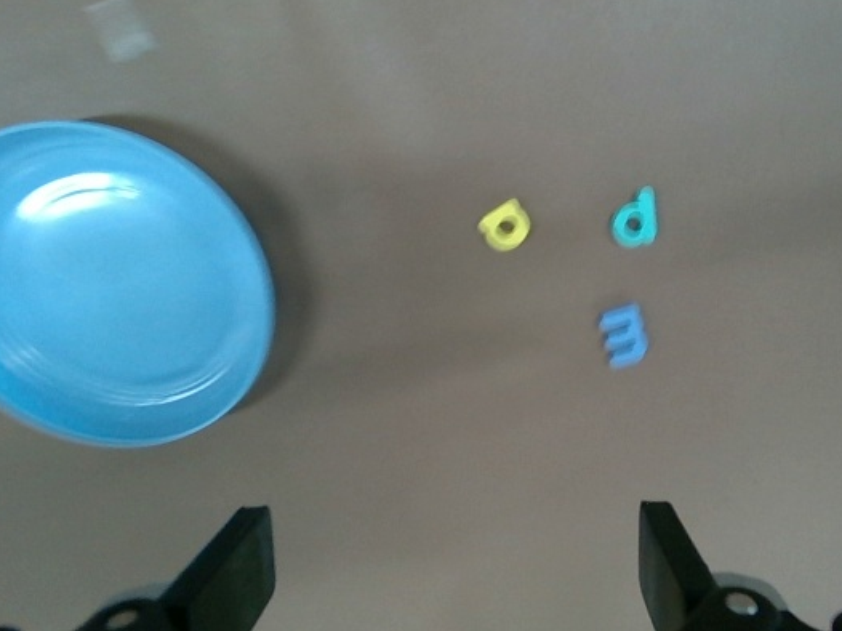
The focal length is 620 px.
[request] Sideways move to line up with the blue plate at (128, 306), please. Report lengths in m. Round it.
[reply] 0.22 left
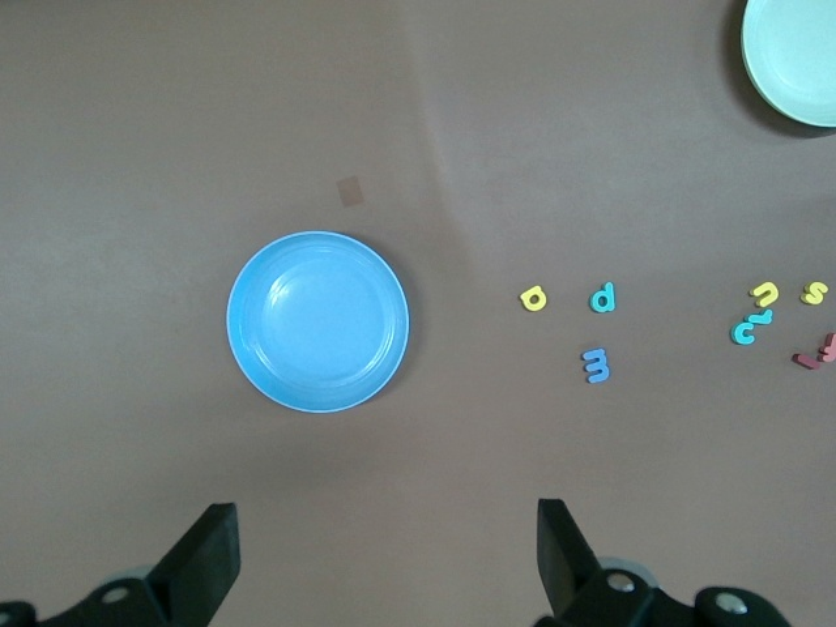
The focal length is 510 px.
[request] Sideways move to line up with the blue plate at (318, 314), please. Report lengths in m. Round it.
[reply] 0.11 left
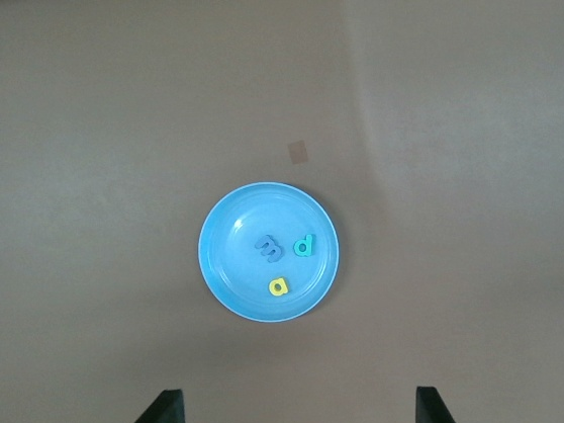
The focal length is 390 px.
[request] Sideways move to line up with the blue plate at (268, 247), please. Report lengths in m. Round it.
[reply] 0.07 left
